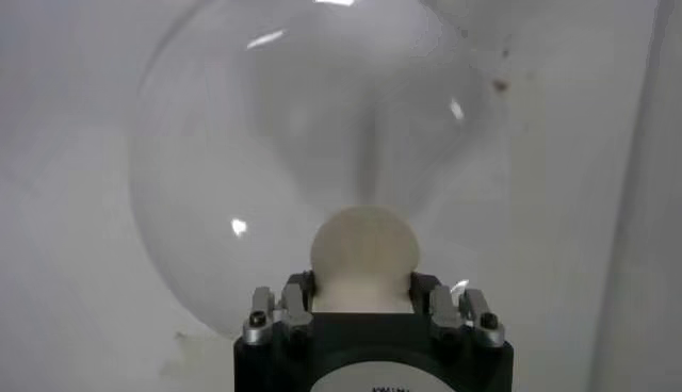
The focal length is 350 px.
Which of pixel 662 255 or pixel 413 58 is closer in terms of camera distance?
pixel 413 58

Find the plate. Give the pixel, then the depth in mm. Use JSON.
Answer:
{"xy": [265, 128], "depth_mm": 272}

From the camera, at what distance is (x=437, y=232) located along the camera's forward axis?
11.74 inches

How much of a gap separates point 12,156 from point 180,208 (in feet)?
0.410

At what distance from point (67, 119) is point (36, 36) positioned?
6.0 cm

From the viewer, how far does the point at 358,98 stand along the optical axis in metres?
0.278

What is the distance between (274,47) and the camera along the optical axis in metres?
0.264

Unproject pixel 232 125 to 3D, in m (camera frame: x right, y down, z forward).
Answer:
(-0.085, -0.057, 0.267)

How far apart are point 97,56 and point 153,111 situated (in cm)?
5.7

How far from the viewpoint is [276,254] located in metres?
0.286

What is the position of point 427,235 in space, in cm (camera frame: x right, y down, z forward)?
(7.0, 3.0, 29.8)

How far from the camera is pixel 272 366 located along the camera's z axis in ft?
0.445

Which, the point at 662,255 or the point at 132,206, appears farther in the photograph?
the point at 662,255

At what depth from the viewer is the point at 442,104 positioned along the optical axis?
285 millimetres

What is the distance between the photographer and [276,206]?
28.1 cm

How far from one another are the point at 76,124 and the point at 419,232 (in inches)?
10.94

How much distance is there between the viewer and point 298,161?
27.9cm

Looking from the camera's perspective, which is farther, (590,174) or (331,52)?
(590,174)
